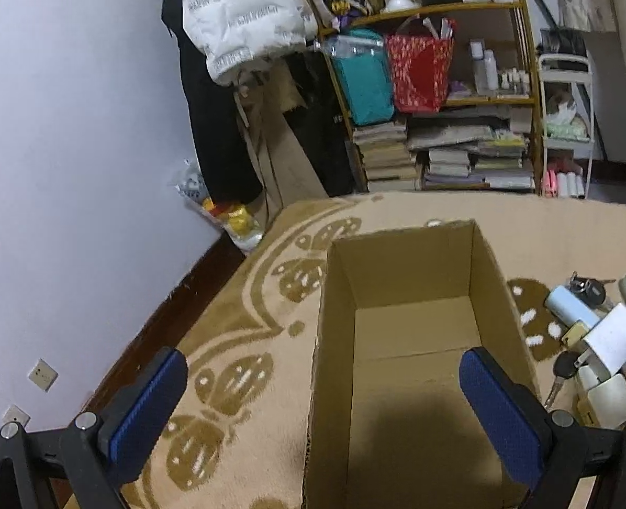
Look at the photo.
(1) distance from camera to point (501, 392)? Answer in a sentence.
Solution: Point (501, 392) sits about 7.3 centimetres away.
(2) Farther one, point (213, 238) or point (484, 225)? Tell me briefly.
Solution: Point (213, 238), by depth.
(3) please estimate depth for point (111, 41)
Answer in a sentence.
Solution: It's roughly 81.1 centimetres from the lens.
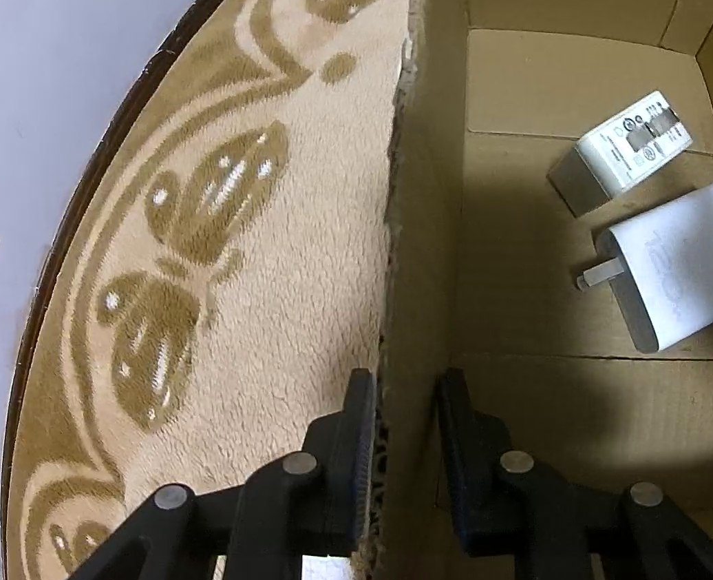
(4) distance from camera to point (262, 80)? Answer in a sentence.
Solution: Point (262, 80) sits about 25.4 centimetres away.
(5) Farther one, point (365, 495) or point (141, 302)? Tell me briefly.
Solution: Point (141, 302), by depth.
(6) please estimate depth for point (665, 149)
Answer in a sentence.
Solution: It's roughly 11.0 centimetres from the lens.
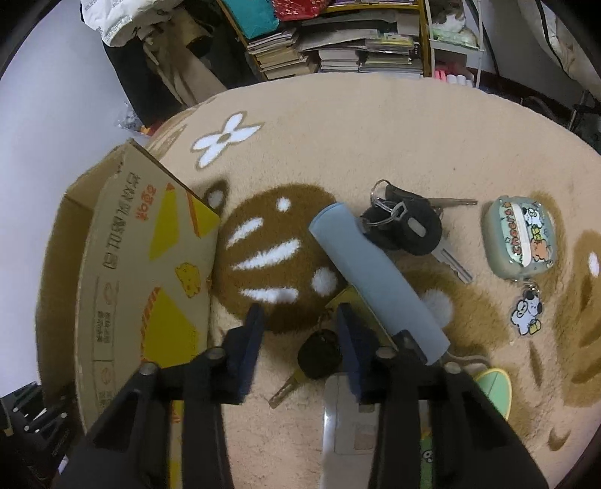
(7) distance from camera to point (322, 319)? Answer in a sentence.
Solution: Point (322, 319) sits about 14.1 centimetres away.
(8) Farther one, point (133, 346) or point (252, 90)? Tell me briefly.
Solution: Point (252, 90), by depth.
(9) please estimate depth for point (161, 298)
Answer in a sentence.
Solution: It's roughly 12.0 centimetres from the lens.
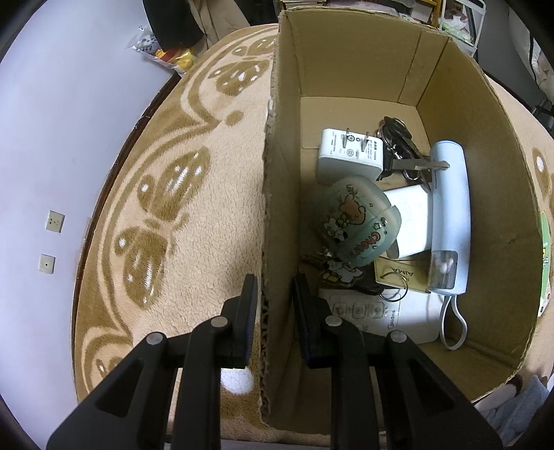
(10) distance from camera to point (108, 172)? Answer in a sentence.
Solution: Point (108, 172) sits about 78.9 centimetres away.
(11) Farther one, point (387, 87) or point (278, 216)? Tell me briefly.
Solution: Point (387, 87), by depth.
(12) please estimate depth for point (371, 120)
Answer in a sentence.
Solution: It's roughly 17.7 centimetres from the lens.
